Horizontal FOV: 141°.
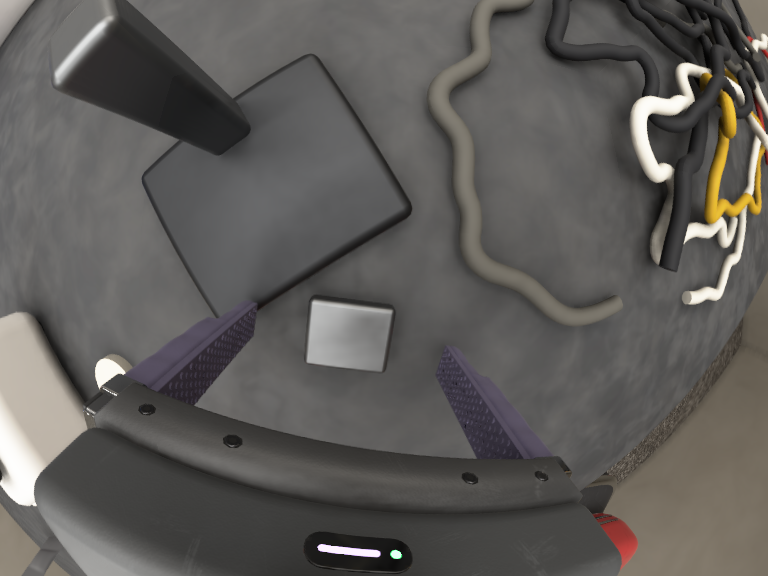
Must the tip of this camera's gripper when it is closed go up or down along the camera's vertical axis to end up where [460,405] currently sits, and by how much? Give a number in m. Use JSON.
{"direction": "down", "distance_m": 0.029}

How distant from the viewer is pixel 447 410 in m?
0.247

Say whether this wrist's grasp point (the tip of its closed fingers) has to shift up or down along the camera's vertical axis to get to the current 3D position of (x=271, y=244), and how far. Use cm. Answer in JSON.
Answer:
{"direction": "up", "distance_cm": 6.4}

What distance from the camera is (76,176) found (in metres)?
0.176

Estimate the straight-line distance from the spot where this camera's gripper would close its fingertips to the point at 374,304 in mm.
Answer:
31

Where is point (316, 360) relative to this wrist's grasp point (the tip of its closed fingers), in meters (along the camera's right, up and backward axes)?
(-0.024, -0.015, -0.008)

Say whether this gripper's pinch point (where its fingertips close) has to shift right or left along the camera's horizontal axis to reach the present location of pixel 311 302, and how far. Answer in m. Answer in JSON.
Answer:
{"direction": "left", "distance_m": 0.025}

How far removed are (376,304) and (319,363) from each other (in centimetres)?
5.8

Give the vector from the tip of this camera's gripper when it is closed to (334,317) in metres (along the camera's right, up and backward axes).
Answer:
(-0.010, 0.016, -0.002)

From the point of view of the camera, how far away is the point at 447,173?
0.208 metres

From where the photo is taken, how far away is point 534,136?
0.206 m

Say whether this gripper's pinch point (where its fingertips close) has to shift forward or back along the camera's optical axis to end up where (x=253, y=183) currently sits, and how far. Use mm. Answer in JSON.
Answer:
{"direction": "back", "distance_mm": 22}

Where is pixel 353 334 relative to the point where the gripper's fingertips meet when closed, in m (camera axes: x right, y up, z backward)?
(0.003, 0.004, -0.006)

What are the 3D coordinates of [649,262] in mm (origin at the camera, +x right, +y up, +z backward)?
(272, 26, -238)

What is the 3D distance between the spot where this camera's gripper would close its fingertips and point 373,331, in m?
0.018

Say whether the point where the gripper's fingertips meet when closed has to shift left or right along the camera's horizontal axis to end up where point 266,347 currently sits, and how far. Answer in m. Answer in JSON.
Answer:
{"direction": "left", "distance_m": 0.066}

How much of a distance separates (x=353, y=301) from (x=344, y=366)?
0.047m

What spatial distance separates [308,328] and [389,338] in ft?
0.183

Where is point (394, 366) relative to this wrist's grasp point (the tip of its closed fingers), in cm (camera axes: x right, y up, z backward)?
(3.1, -2.4, -3.0)

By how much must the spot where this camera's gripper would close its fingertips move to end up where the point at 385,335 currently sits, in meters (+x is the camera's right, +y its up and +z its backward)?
(0.024, 0.003, -0.008)
